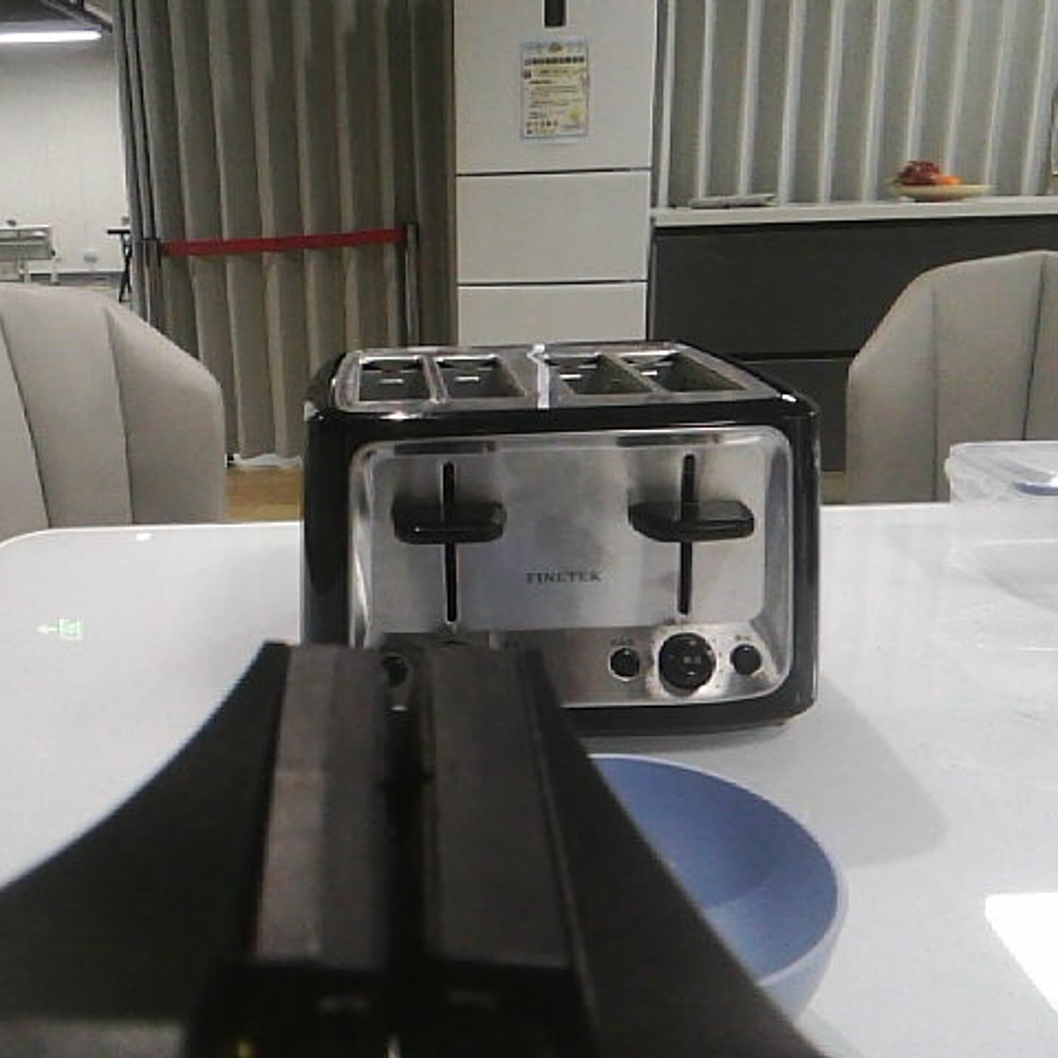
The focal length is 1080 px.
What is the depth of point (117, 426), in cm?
163.3
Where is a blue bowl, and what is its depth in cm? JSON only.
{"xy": [746, 860], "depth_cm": 39.7}
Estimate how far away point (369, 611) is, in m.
0.528
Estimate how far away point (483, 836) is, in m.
0.083
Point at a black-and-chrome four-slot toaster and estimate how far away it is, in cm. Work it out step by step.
Location: (600, 508)
Edge pixels: (305, 537), (816, 537)
Span in the image = 816 - 305 = 511 px
True span: about 24.8 cm
Depth = focal length * true span / span in the image = 1080 * 24.8 / 511 = 52.4 cm
